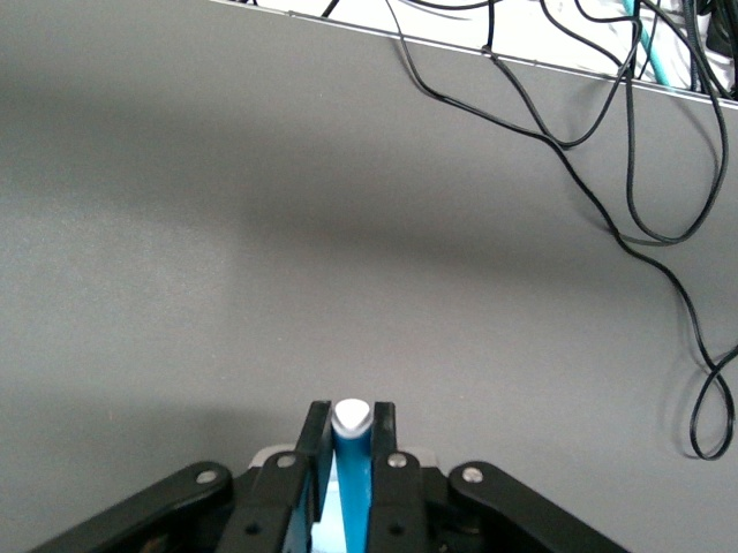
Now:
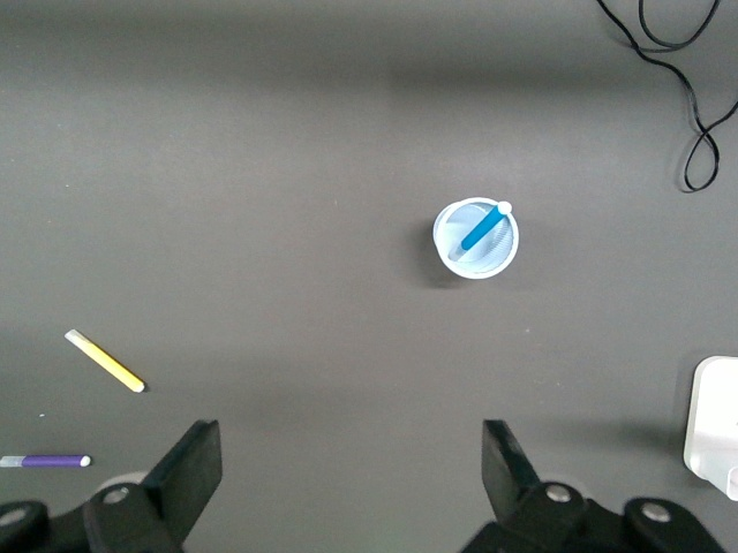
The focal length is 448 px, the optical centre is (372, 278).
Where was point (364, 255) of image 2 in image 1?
hidden
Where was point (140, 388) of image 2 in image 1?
out of view
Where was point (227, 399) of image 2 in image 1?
out of view
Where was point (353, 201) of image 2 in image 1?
[148, 413]
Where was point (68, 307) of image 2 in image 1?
out of view
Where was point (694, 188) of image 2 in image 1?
[702, 453]
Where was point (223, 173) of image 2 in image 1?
out of view
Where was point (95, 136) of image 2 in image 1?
out of view
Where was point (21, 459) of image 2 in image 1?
out of view
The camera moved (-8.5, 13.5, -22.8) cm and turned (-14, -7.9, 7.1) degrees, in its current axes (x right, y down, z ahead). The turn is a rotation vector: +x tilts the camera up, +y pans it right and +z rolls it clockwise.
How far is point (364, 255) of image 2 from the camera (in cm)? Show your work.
Match in image 1: hidden, so can't triangulate
Depth by eye ≈ 60.1 cm
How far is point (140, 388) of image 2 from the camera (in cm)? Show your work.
Match in image 1: out of view, so can't triangulate
Depth by eye ≈ 63.7 cm
